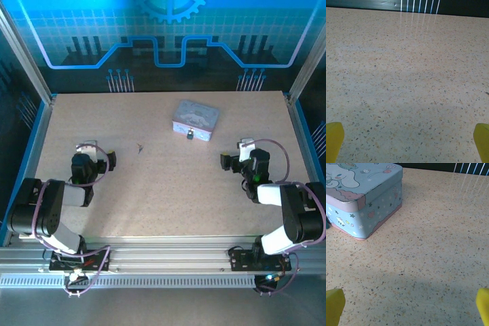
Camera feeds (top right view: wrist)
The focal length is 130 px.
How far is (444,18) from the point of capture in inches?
15.45

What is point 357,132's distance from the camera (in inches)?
6.23

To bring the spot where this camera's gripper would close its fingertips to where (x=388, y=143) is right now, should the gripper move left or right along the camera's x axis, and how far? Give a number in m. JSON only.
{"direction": "left", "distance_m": 0.023}

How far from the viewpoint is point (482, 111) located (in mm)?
191

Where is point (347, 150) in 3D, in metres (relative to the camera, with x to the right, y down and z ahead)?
(-0.066, 0.077, 0.144)

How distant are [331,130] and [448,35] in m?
0.320

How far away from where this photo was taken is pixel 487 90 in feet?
0.715

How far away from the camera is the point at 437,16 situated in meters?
0.397

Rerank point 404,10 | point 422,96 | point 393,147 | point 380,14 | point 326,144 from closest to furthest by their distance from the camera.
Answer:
point 326,144 < point 393,147 < point 422,96 < point 380,14 < point 404,10

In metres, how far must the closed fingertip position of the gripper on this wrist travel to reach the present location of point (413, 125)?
0.079

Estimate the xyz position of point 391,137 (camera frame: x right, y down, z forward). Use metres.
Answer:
(-0.019, 0.067, 0.157)

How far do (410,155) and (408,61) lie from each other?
15.9 centimetres

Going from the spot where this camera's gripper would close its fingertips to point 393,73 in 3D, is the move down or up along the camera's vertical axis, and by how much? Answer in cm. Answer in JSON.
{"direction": "up", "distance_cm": 4.8}

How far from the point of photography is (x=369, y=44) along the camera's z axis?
0.276 metres

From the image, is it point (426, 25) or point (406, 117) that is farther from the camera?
point (426, 25)

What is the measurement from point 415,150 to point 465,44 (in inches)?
10.20

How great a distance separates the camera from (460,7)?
40.5 centimetres

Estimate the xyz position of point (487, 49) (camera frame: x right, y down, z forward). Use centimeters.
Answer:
(18.3, -7.3, 30.0)

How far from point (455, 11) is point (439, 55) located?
0.238 metres

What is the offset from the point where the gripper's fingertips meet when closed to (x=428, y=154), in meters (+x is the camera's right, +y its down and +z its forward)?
(0.023, 0.048, 0.055)

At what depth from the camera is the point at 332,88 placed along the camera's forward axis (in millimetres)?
197

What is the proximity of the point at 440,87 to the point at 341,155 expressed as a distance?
16.2cm

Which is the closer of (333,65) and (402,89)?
(402,89)

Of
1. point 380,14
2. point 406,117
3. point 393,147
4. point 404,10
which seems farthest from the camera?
point 404,10

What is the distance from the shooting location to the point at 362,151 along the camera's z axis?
0.145m

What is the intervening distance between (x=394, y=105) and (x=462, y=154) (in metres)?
0.102

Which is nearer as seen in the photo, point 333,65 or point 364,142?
point 364,142
